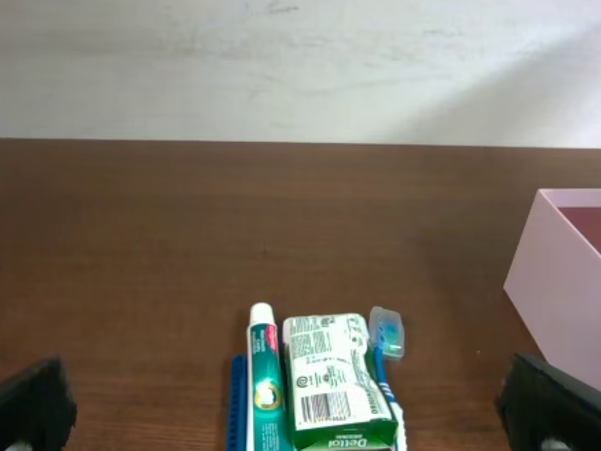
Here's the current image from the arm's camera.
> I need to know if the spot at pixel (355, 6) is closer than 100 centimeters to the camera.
Yep.
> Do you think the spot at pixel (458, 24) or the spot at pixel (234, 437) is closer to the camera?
The spot at pixel (234, 437).
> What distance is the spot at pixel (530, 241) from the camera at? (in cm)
33.5 centimeters.
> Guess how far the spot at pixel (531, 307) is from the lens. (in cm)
33.3 centimeters.
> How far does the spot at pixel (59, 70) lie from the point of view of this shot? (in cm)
57.2 centimeters.
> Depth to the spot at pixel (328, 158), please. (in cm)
58.3 centimeters.
